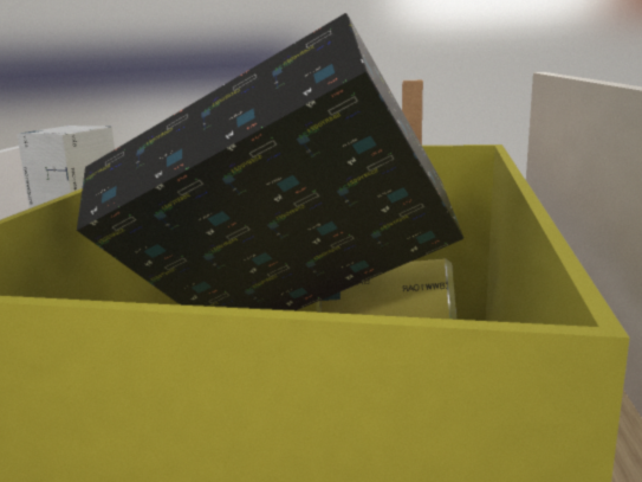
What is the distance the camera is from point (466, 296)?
1.973ft

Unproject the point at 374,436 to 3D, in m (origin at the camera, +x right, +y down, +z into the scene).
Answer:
(0.018, 0.066, 0.210)

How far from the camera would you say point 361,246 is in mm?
425

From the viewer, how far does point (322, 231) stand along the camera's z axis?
16.00 inches

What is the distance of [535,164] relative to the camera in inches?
48.51

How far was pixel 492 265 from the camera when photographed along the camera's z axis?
1.802 ft

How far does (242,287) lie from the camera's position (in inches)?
17.29

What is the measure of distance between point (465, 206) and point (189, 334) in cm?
41.0

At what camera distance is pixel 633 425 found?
1.443 feet

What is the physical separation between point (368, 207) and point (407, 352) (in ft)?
0.670

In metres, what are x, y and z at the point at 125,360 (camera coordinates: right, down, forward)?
(-0.070, 0.043, 0.220)

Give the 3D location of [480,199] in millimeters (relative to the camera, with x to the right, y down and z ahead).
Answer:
(144, -37, 573)

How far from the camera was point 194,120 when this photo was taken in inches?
14.64

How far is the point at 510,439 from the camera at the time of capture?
20.2 centimetres

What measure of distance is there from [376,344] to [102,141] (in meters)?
0.517
